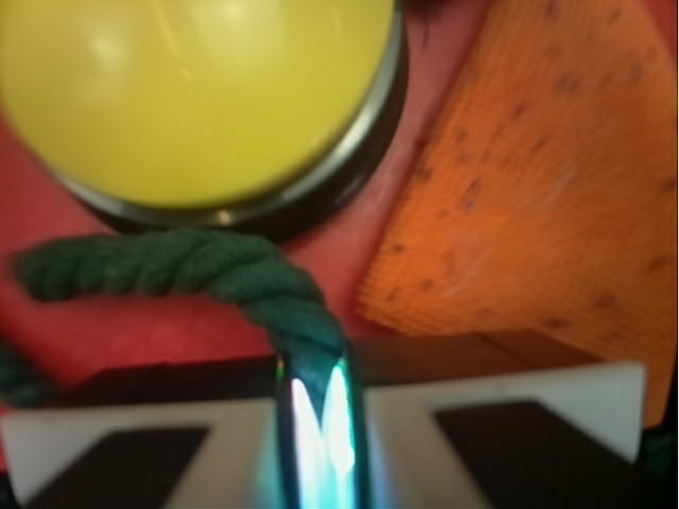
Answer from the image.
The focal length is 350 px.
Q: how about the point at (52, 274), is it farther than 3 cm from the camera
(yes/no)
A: yes
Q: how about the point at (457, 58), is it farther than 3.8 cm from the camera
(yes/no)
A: yes
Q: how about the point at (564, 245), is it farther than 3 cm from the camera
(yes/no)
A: yes
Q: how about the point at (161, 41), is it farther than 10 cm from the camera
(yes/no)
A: no
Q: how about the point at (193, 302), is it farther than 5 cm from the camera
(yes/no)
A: yes
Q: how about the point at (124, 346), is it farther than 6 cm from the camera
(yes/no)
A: yes
